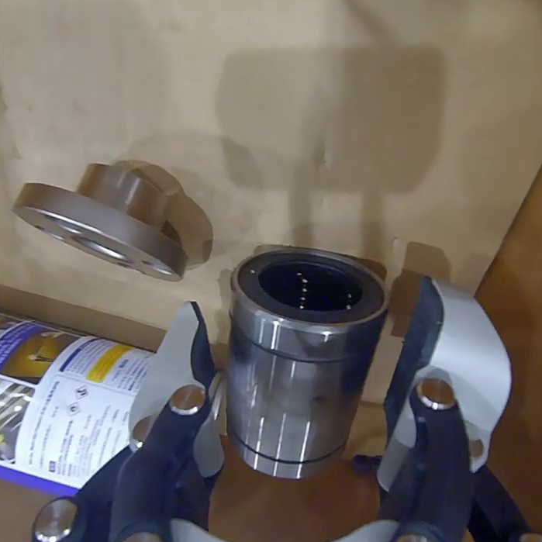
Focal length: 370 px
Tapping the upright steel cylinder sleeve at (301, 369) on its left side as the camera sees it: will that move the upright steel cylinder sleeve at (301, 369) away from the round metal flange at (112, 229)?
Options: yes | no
yes
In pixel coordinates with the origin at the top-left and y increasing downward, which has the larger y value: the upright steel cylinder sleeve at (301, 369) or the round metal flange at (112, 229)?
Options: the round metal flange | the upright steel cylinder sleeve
the upright steel cylinder sleeve
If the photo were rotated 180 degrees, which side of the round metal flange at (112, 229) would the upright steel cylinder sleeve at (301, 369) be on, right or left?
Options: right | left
left
